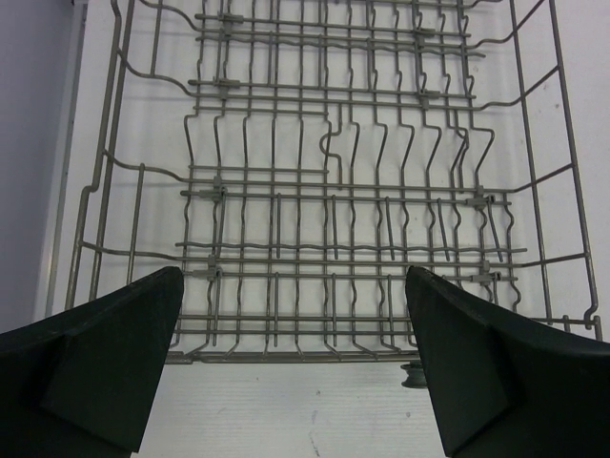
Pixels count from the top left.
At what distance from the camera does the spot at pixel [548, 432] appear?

0.066m

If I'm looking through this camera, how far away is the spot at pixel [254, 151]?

0.407m

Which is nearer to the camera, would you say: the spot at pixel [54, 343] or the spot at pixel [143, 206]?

the spot at pixel [54, 343]

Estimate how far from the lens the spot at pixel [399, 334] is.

0.370m

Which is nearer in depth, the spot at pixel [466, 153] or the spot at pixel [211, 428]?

the spot at pixel [211, 428]

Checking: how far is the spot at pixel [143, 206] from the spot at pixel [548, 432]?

0.392m

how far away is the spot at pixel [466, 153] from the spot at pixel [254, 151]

0.240m

